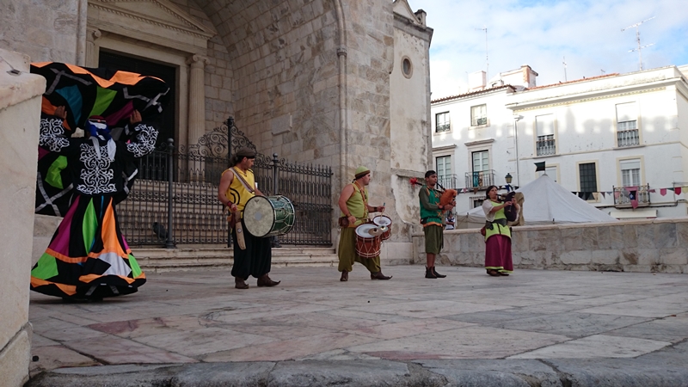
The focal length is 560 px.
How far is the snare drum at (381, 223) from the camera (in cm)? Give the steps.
Edges: (376, 215), (388, 238)
Real size ≈ 35.4 cm
Size in the image = √((388 − 376)² + (238 − 215)²) = 26 px
Distance from the camera = focal length × real size / size in the image = 560 × 35.4 / 26 = 762.5 cm
